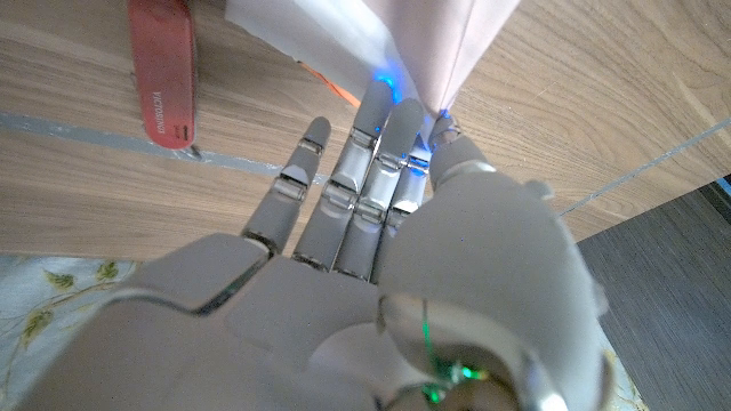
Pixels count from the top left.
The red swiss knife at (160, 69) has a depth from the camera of 157mm.
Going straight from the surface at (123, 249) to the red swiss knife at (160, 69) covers 337mm.
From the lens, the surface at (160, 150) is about 240mm away.
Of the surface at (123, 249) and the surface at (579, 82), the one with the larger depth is the surface at (123, 249).
